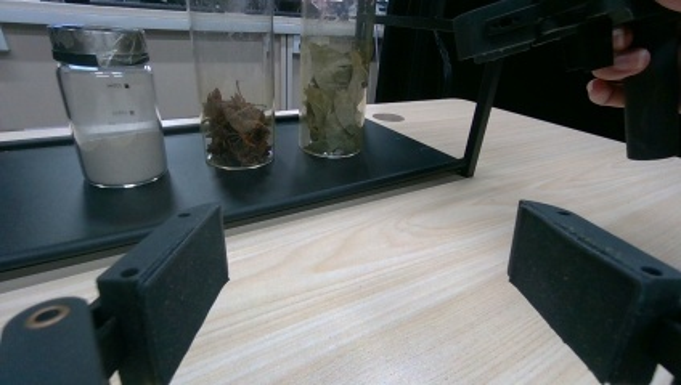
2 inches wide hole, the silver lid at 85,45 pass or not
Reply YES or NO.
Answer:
YES
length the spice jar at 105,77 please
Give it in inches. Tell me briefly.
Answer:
I'd say 4.2 inches.
